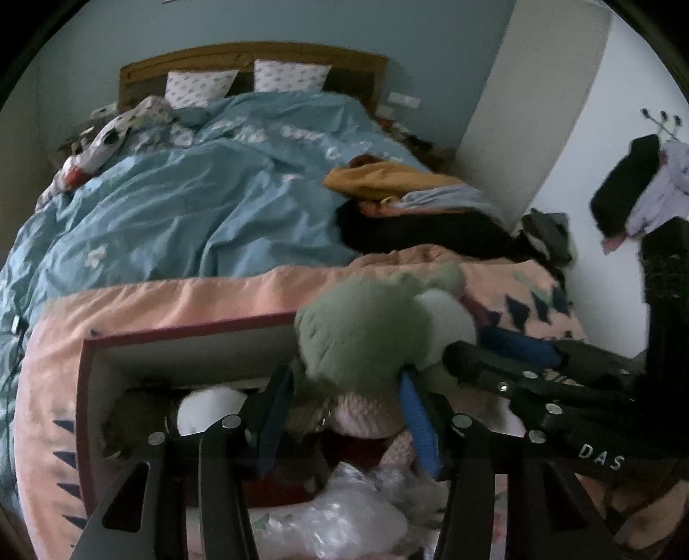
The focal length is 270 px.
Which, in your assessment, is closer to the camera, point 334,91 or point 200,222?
point 200,222

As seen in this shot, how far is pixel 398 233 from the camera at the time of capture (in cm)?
53.0

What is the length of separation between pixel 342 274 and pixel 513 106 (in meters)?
1.951

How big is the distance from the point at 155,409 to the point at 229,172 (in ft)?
1.989

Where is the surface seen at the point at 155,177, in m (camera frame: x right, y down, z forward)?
(-0.441, -0.285, 0.445)

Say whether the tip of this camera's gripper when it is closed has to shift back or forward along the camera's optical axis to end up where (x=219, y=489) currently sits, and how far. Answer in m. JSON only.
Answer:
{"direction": "back", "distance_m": 0.084}

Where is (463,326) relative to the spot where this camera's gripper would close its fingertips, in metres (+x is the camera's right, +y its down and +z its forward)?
(0.065, -0.021, 0.007)

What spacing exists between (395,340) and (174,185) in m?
0.606

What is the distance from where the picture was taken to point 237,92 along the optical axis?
108.4 centimetres

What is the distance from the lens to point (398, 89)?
54.06 inches

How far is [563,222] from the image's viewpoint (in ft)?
3.400

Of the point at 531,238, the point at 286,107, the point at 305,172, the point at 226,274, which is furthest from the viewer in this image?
the point at 531,238

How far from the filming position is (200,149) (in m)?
0.537

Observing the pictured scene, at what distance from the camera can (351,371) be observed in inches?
4.12

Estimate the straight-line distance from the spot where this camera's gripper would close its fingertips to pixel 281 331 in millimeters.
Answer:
51

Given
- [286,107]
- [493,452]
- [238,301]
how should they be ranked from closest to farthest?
[493,452], [238,301], [286,107]

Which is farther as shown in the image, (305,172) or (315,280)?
(305,172)

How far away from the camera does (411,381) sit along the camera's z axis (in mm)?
103

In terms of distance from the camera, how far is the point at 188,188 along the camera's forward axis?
46.4cm

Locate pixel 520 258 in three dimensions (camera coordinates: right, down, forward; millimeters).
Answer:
(390, -94, 495)

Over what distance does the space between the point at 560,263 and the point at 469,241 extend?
1.048 meters

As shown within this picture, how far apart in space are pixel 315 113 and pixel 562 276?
59.86 inches

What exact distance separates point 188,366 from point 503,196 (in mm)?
1952

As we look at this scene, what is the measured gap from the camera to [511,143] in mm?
1305

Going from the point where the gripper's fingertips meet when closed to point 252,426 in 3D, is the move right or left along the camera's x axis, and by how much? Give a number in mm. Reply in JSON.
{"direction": "left", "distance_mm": 29}

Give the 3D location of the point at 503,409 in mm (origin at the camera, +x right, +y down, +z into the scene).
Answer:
(111, 76, 151)

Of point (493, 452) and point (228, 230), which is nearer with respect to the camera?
point (493, 452)
